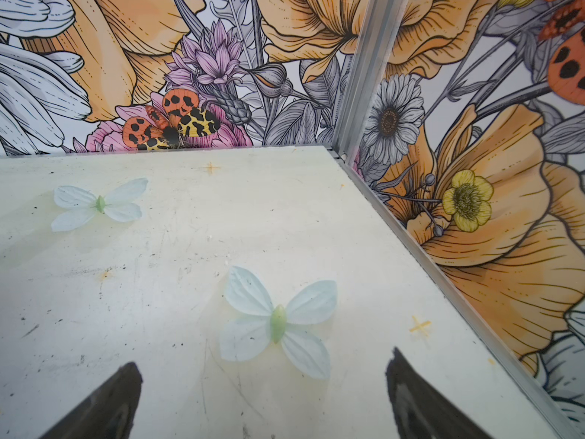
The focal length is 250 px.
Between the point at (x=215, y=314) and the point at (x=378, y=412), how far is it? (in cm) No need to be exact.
14

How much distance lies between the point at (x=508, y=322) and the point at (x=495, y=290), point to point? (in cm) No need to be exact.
3

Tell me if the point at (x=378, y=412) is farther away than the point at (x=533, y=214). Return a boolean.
False

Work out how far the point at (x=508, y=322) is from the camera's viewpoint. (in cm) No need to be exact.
28

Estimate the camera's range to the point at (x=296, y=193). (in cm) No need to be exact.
34

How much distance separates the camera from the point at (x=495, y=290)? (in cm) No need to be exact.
29

